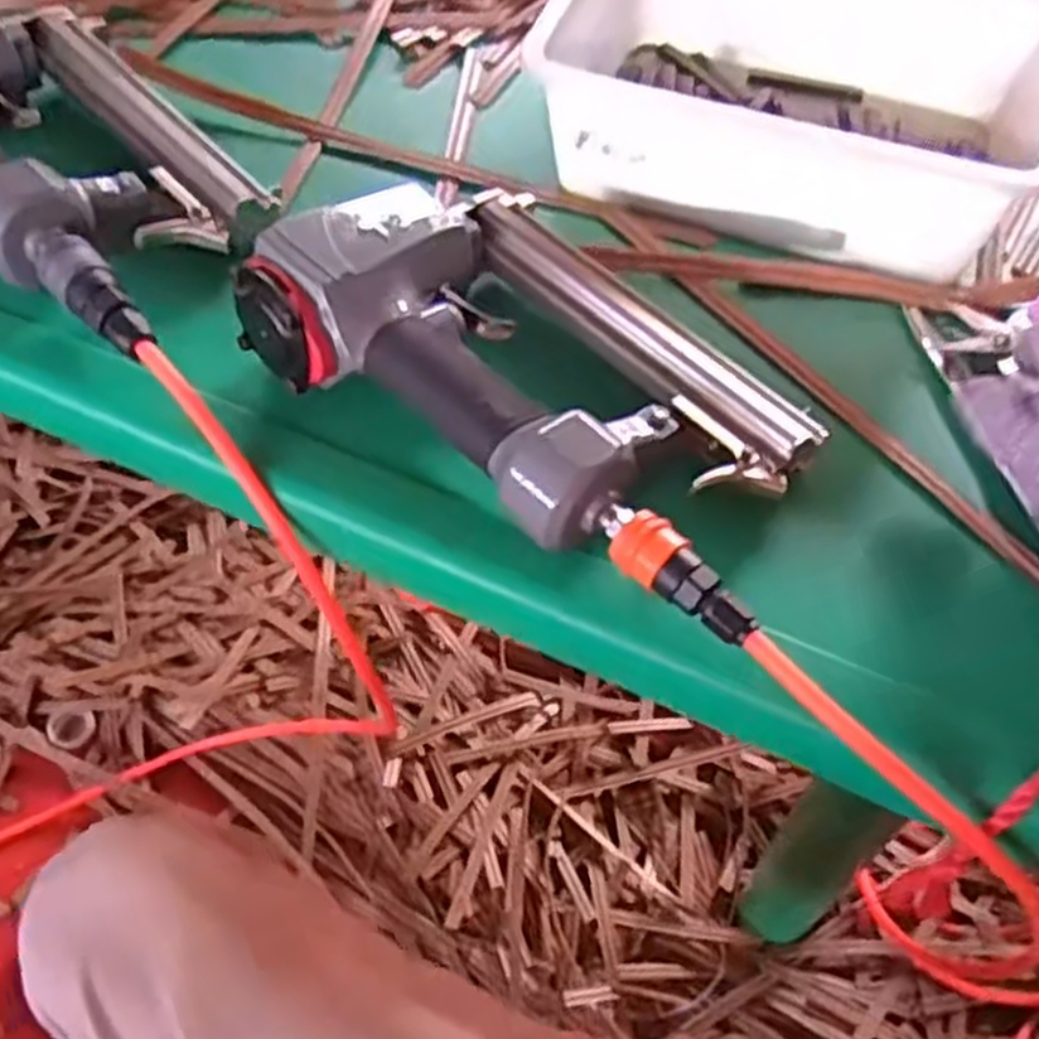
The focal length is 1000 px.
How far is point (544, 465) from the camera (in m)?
0.420
